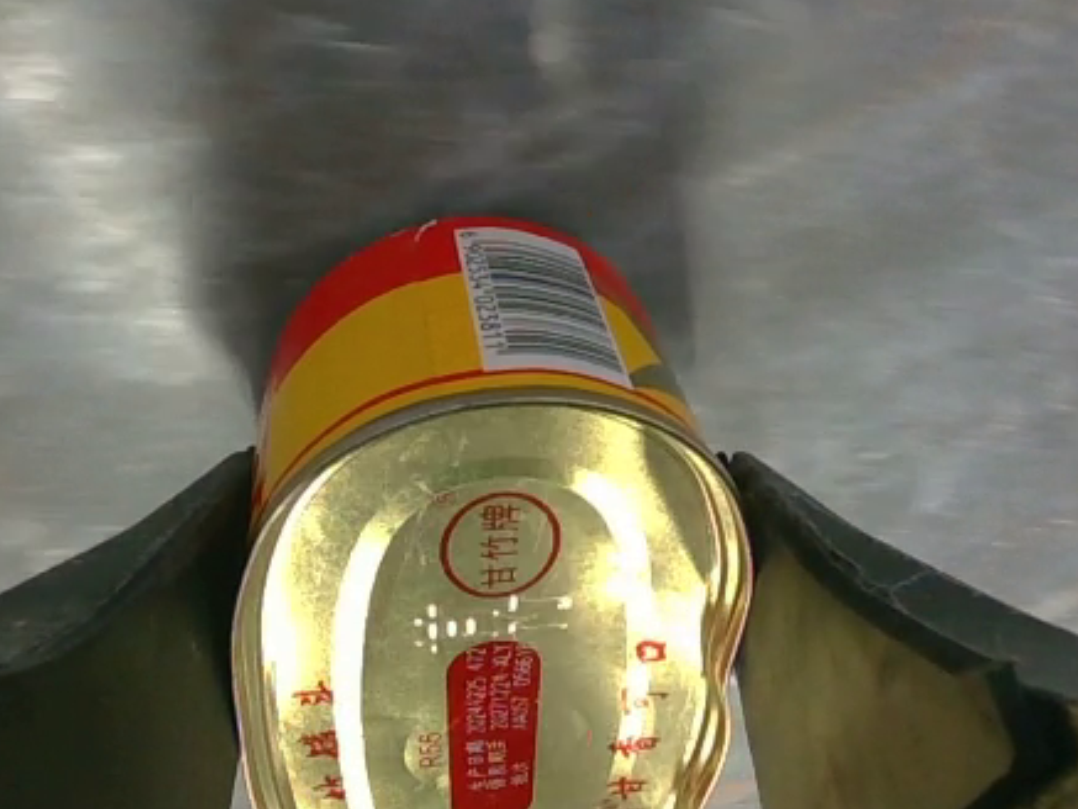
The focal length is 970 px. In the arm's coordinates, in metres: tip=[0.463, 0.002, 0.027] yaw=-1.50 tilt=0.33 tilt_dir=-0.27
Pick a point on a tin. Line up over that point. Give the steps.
Tin: pixel (494, 598)
Where the gripper would land: (496, 486)
Gap right in the image ≈ -0.004 m
Gap up in the image ≈ 0.015 m, ignoring height (the point only appears below the landing spot because of the viewpoint)
Image right, in the arm's axes = (cos(yaw), sin(yaw)) = (cos(-1.50), sin(-1.50)) = (0.071, -0.997)
Image up, in the arm's axes = (-sin(yaw), cos(yaw)) = (0.997, 0.071)
Move = gap right · image right + gap up · image up = -0.004 · (0.071, -0.997) + 0.015 · (0.997, 0.071) = (0.015, 0.005) m
New position = tip + move = (0.463, 0.002) + (0.015, 0.005) = (0.478, 0.007) m
Length of the move = √(0.015² + 0.005²) = 0.016 m
Lined up to begin with (within 0.02 m)? 0.016 < 0.02, so yes
